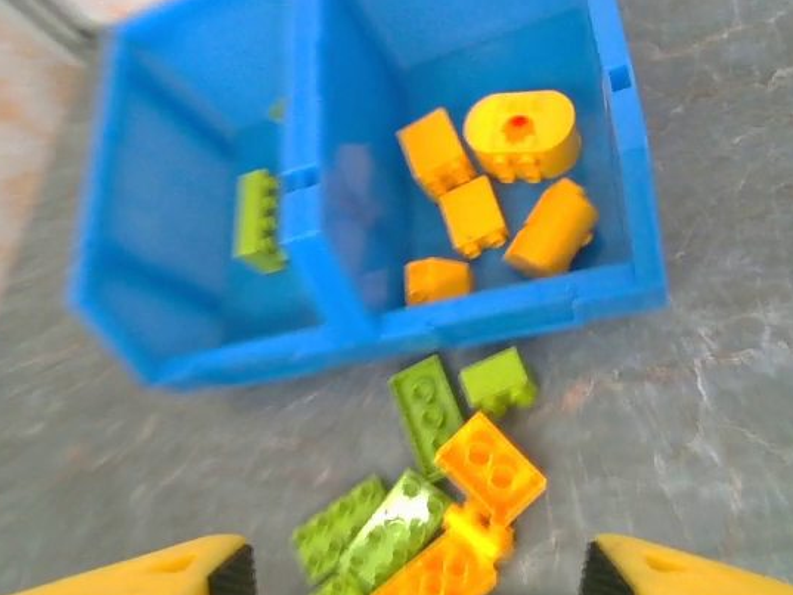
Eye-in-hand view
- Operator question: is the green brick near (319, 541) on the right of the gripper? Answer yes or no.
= No
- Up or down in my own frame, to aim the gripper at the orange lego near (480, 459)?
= down
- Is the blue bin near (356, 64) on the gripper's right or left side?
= left
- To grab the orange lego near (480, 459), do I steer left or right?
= right
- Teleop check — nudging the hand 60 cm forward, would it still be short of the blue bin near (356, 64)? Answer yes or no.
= No
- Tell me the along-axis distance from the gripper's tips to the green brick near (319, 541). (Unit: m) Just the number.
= 0.180
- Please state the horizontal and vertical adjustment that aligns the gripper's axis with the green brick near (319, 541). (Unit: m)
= 0.056 left, 0.175 down
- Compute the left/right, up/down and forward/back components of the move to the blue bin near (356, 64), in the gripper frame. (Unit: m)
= 0.036 left, 0.072 up, 0.309 forward
